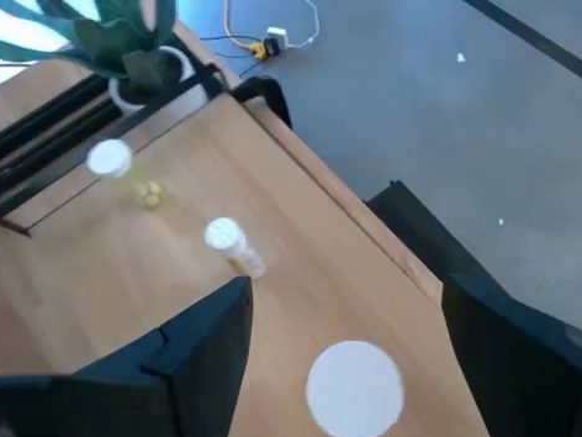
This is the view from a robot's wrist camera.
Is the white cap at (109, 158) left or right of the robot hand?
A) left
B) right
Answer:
A
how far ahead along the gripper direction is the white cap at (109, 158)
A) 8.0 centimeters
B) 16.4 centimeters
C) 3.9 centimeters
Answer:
B
